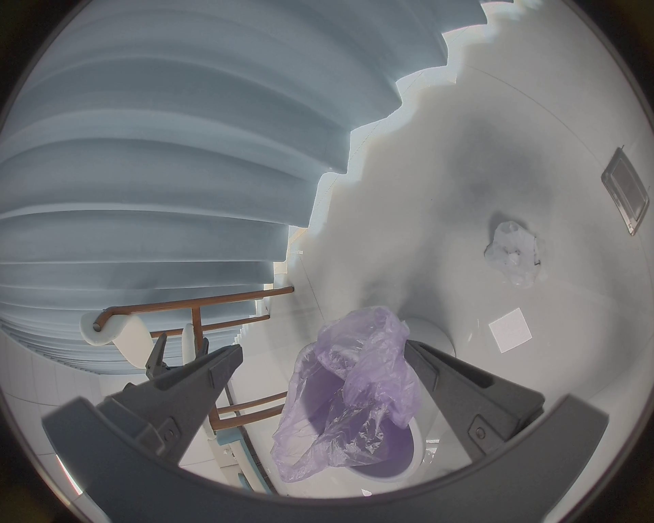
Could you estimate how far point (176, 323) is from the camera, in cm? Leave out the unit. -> 70.8
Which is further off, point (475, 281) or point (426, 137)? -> point (426, 137)
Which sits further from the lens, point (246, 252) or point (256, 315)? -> point (256, 315)
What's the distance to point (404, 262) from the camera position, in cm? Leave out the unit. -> 35.8
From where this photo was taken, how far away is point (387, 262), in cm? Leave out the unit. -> 38.9
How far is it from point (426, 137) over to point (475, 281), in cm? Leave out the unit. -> 30.5
